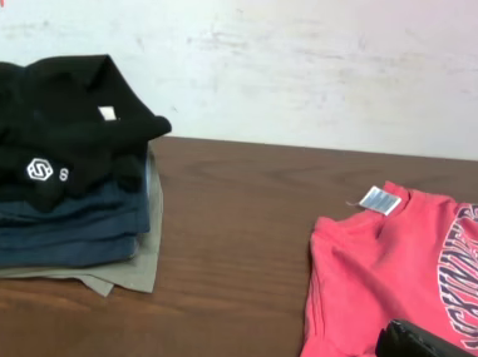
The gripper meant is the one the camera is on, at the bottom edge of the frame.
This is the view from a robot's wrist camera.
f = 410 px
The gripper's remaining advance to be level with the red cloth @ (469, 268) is 0.254 m.
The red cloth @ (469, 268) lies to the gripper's right.
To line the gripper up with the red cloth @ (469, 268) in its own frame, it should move 0.277 m to the right and 0.163 m down.
